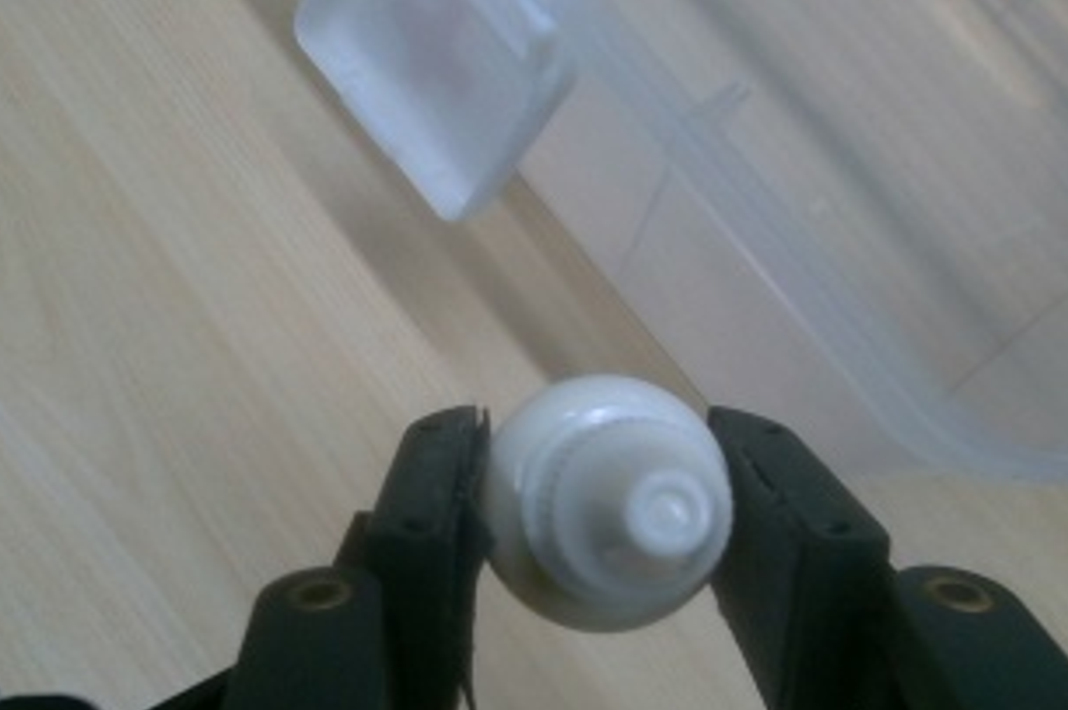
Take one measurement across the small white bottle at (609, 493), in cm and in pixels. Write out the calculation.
Actual size ≈ 2.9 cm
Opposite edges: (609, 375), (609, 631)
Size in pixels = 631 − 375 = 256 px
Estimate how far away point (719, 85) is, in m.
0.253
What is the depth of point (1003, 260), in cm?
25.0
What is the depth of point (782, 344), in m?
0.225
